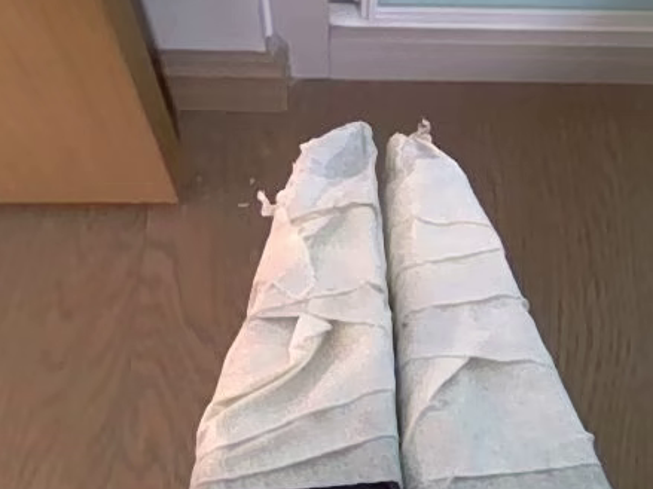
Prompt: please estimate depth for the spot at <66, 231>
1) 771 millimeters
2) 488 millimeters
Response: 1

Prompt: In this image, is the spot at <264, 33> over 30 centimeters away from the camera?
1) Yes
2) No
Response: 1

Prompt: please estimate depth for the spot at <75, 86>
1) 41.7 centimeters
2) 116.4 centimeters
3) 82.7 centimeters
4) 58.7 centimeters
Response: 4

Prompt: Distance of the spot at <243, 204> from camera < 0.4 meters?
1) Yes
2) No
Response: 2

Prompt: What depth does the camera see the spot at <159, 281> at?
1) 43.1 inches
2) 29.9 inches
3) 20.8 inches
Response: 2

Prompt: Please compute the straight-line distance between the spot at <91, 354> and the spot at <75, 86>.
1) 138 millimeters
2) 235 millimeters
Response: 2

